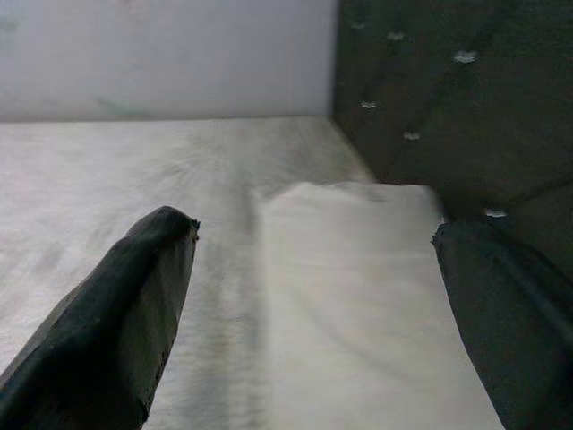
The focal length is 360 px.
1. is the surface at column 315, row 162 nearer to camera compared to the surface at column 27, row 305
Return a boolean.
False
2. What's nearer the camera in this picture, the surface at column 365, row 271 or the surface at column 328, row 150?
The surface at column 365, row 271
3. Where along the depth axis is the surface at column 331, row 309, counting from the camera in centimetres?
40.4 centimeters
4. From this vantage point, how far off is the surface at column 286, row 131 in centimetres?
127.1 centimeters
